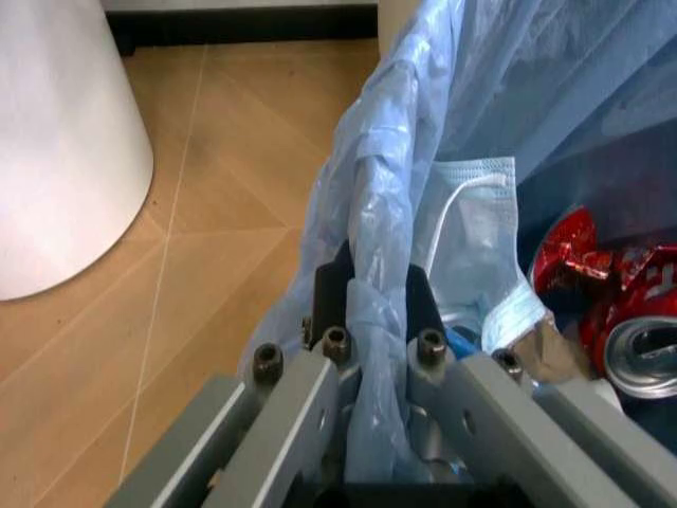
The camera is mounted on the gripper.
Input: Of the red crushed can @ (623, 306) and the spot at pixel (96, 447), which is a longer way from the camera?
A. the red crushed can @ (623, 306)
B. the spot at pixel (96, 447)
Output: B.
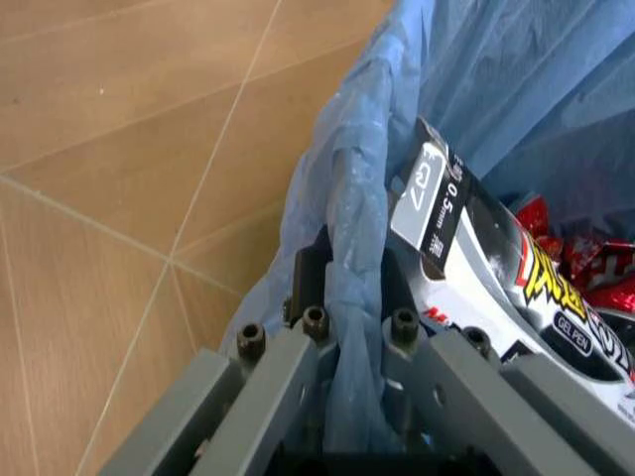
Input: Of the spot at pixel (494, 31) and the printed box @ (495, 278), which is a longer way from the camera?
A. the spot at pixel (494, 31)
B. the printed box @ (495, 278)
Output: A.
